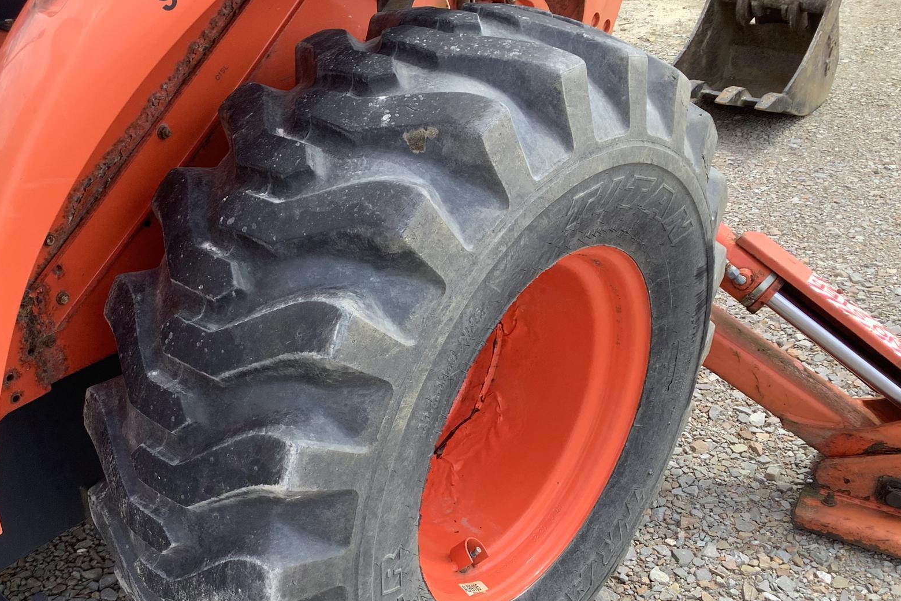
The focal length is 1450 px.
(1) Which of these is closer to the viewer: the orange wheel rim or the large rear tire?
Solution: The large rear tire
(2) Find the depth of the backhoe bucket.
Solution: 447 centimeters
